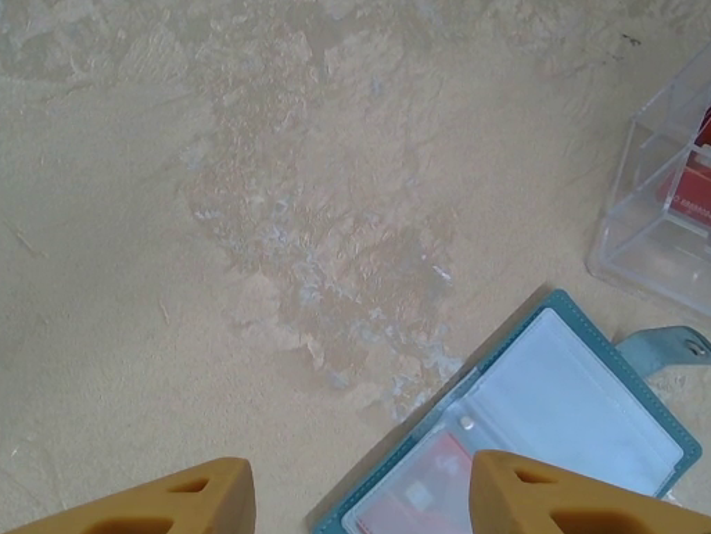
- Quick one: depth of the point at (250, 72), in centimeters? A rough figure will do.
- 26 centimeters or so.
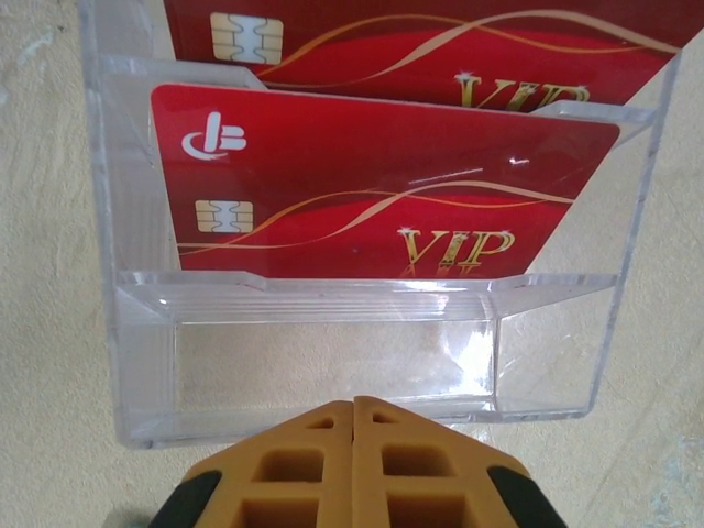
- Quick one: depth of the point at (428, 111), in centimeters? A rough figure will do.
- 7 centimeters or so.
